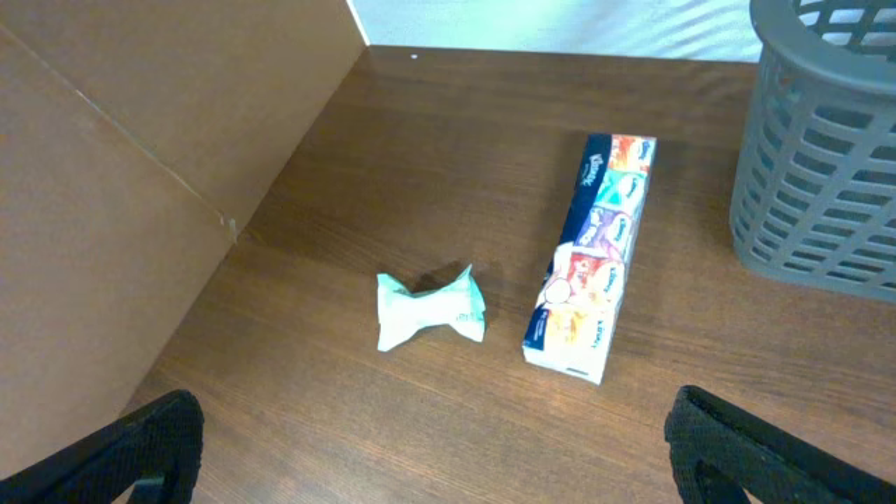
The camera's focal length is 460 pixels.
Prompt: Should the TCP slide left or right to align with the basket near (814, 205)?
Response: right

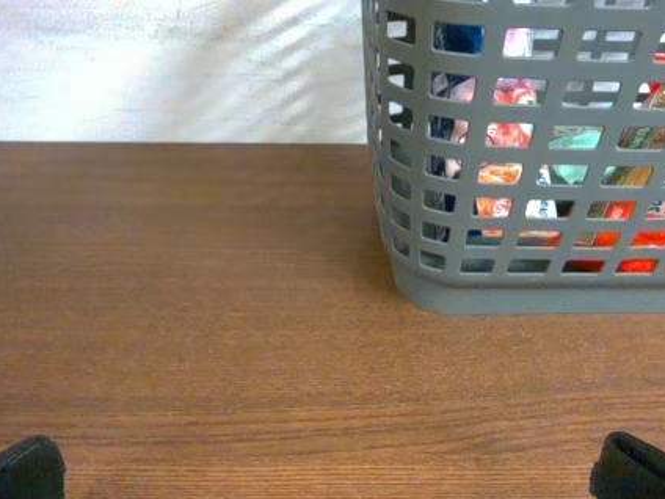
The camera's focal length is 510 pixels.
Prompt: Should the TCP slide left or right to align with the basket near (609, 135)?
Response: right

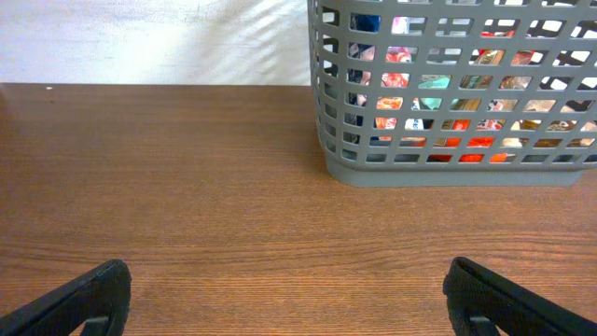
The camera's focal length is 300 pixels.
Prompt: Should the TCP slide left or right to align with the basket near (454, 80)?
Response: right

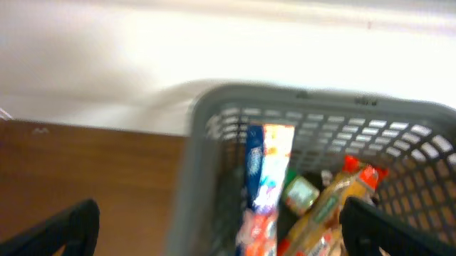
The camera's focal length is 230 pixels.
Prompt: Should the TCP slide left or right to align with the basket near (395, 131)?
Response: right

